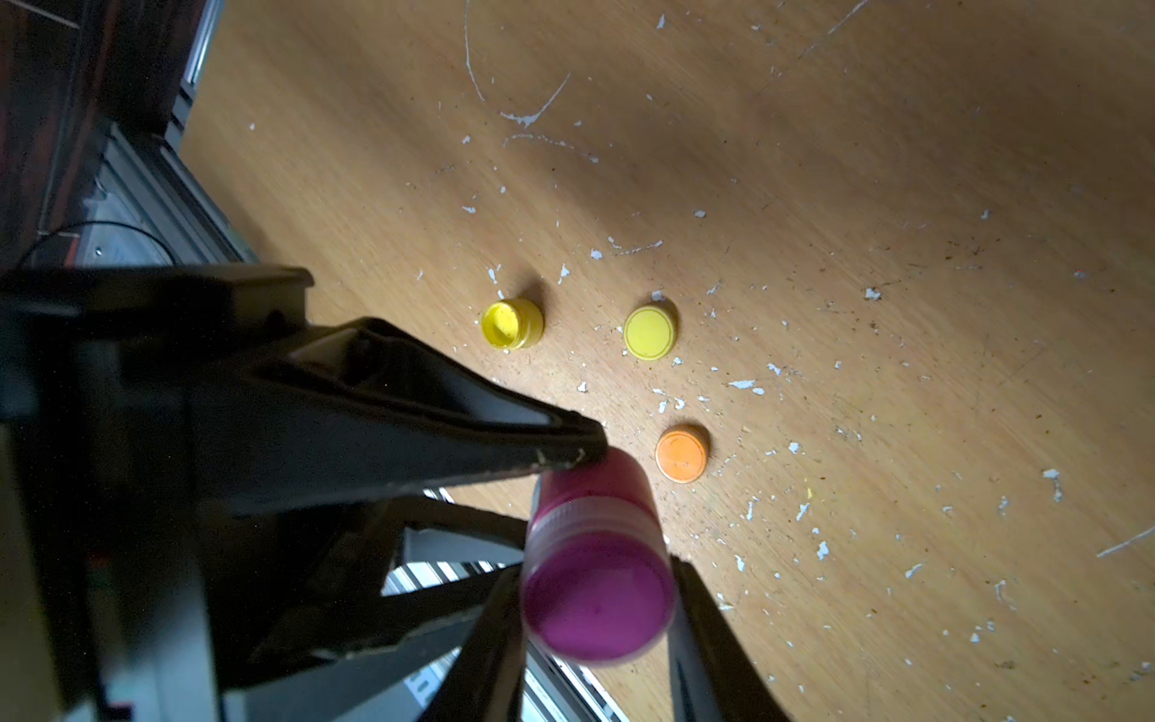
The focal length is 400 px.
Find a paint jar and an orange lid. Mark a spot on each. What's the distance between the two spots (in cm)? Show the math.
Paint jar: at (599, 592), depth ≈ 7.2 cm
Orange lid: at (683, 449), depth ≈ 25.5 cm
Gap in the image plane ≈ 6.2 cm
Depth gap = 25.5 − 7.2 = 18.3 cm
Total distance = √(gap in the image plane² + depth gap²) = √(6.2² + 18.3²) = 19.3 cm
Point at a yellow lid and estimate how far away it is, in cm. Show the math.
Pixel: (647, 329)
Edges: (625, 338), (675, 327)
Span in pixels = √((675 − 625)² + (338 − 327)²) = 51 px
Actual span ≈ 3.1 cm
Distance = focal length × actual span / span in pixels = 400 × 3.1 / 51 = 24.3 cm
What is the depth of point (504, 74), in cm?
27.6
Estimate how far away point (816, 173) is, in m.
0.220
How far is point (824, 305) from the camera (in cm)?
22.6
